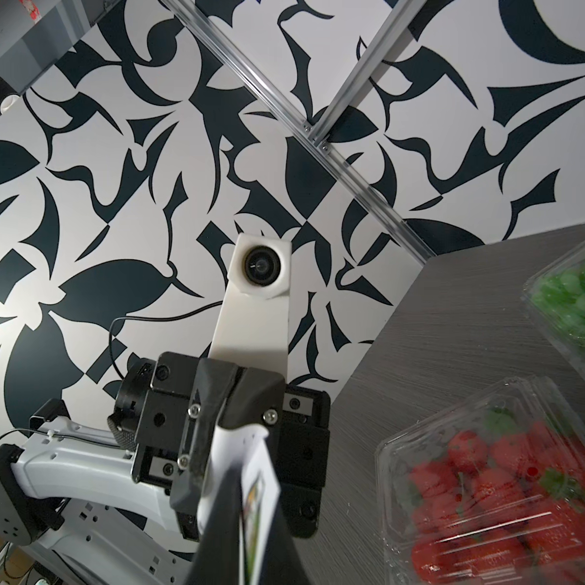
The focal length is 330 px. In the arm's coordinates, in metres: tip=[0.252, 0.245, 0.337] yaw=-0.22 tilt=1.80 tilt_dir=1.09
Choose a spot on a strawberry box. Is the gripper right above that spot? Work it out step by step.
Strawberry box: at (506, 500)
Spot straight below the gripper: (252, 482)
Gap right in the picture ≈ 0.048 m
Gap up in the picture ≈ 0.175 m (as if seen from straight overhead; perspective puts the point's pixel below the landing spot)
Picture right, in the arm's axes = (cos(yaw), sin(yaw)) = (cos(-0.22), sin(-0.22)) = (0.976, -0.218)
Picture up, in the arm's axes = (-sin(yaw), cos(yaw)) = (0.218, 0.976)
Move = gap right × picture right + gap up × picture up = 0.048 × (0.976, -0.218) + 0.175 × (0.218, 0.976) = (0.085, 0.160) m
New position = tip + move = (0.252, 0.245) + (0.085, 0.160) = (0.337, 0.405) m
Distance to move = √(0.085² + 0.160²) = 0.181 m
Lined up (within 0.02 m)? 0.181 ≥ 0.02, so no
